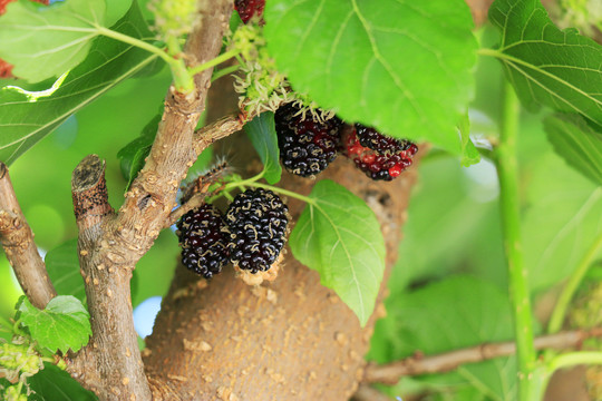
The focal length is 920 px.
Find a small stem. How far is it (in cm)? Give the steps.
Location: (173, 62)
Endpoints: (96, 27), (193, 81)
Span in pixels = sqrt((193 - 96)^2 + (81 - 27)^2) = 111 px
Real span: about 2.5 cm
Distance from the camera = focal length * real span / span in pixels = 920 * 2.5 / 111 = 20.7 cm
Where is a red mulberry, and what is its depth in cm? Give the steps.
Location: (306, 140)
Endpoints: (277, 110), (328, 164)
Span in pixels = sqrt((328 - 277)^2 + (164 - 110)^2) = 74 px
Real span: about 2.1 cm
Distance from the camera = focal length * real span / span in pixels = 920 * 2.1 / 74 = 26.1 cm
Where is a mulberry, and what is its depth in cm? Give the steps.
Location: (256, 228)
Endpoints: (253, 272), (260, 188)
Span in pixels = sqrt((260 - 253)^2 + (272 - 188)^2) = 84 px
Real span: about 2.3 cm
Distance from the camera = focal length * real span / span in pixels = 920 * 2.3 / 84 = 25.2 cm
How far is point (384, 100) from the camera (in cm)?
19.5
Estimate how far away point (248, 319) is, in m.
0.276
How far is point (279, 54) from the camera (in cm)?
20.2
